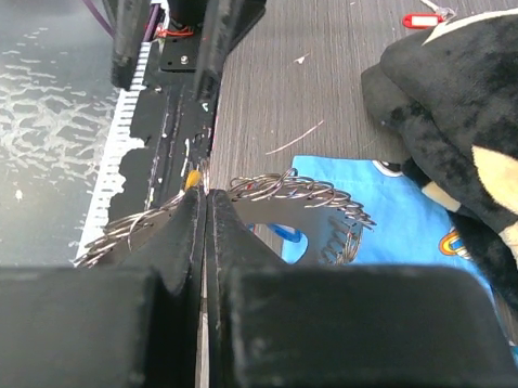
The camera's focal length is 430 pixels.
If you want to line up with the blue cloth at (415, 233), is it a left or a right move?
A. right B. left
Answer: A.
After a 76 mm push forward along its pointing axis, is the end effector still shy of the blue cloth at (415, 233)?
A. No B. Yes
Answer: B.
